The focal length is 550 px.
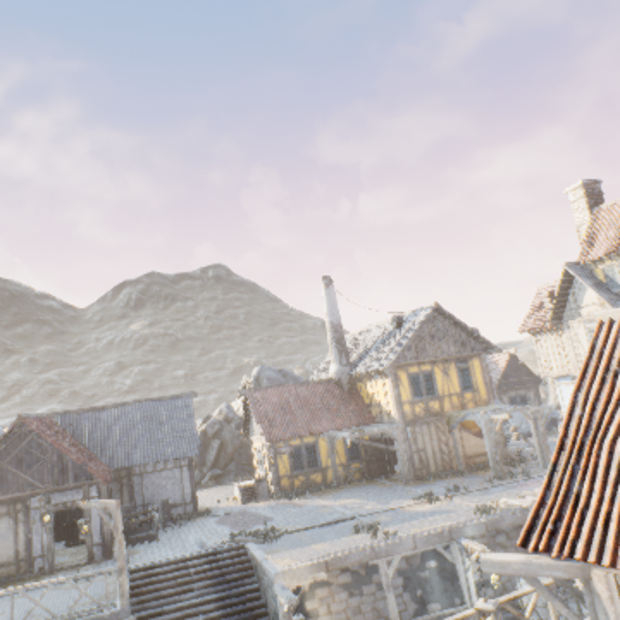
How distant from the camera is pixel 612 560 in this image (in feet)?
22.7

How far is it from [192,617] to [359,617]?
5562 mm

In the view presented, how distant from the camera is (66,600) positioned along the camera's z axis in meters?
17.6

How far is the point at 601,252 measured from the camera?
29667 millimetres

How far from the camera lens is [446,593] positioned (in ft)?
63.8

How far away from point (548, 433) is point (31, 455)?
32420 millimetres

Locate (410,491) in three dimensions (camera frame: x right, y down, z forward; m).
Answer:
(4.63, 8.54, 27.02)

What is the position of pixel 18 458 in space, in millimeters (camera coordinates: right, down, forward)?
(-11403, 5765, 20984)

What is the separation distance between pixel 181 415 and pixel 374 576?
1411 centimetres

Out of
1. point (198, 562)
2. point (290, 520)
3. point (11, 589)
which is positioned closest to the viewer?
point (11, 589)

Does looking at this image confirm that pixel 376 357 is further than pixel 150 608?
Yes

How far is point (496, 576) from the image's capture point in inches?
719

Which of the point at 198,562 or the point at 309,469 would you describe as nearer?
the point at 198,562

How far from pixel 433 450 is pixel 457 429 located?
169 centimetres

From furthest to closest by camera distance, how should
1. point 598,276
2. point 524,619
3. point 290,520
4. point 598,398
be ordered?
1. point 598,276
2. point 290,520
3. point 524,619
4. point 598,398

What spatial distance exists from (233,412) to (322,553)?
2184 centimetres

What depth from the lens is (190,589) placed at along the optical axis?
64.6ft

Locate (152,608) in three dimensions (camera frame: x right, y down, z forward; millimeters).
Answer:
(-5434, 10108, 18971)

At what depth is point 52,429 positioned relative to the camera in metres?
23.5

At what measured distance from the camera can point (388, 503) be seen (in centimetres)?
2513

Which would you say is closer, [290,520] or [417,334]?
[290,520]

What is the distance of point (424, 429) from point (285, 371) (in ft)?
49.9

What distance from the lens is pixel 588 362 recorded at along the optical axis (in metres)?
9.46
